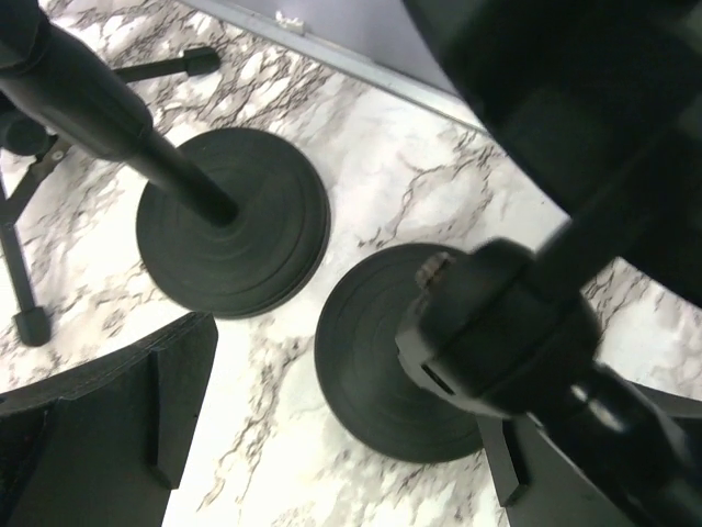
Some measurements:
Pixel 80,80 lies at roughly 0.111 m from the camera.
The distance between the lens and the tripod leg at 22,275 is 0.231 m.
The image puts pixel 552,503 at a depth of 0.083 m.
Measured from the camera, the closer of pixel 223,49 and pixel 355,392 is pixel 355,392.
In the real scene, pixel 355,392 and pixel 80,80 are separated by 0.170 m, point to point.
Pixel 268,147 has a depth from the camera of 0.240 m.
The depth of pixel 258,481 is 0.221 m.
